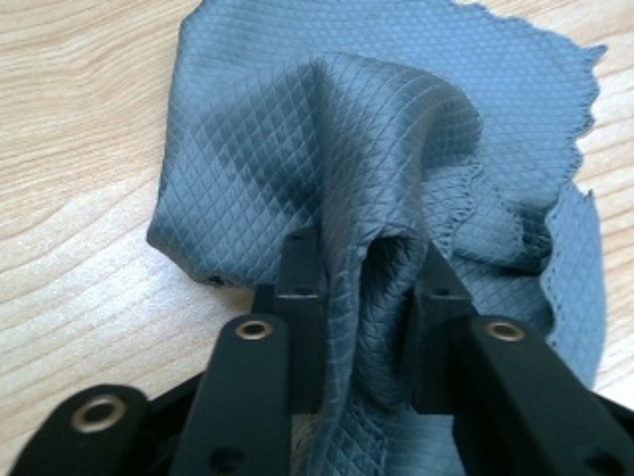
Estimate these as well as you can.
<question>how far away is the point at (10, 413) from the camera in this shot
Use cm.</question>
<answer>Approx. 10.8 centimetres.</answer>
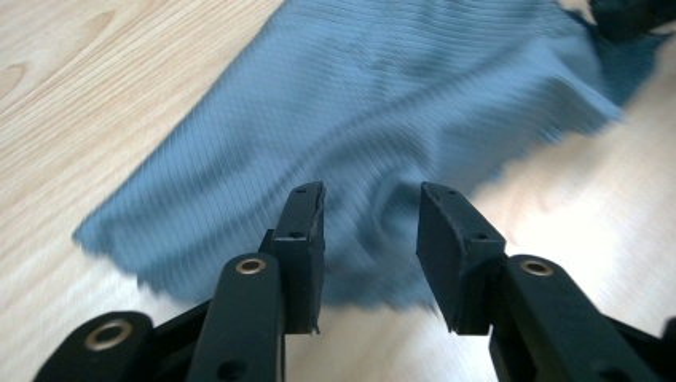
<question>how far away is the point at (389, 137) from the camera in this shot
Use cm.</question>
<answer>Approx. 13.0 centimetres.</answer>
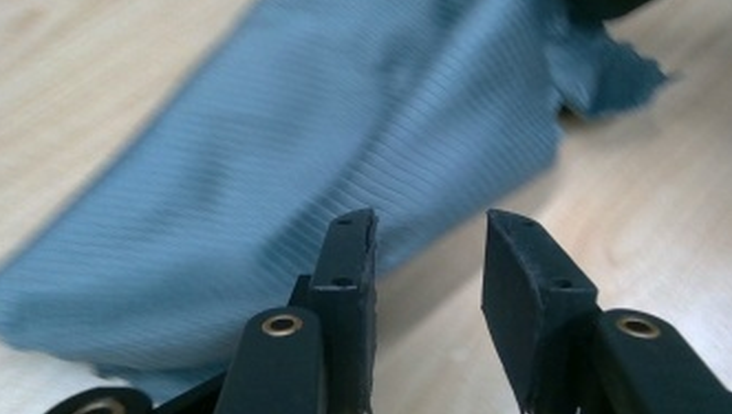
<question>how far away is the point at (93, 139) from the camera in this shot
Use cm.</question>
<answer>Approx. 17.2 centimetres.</answer>
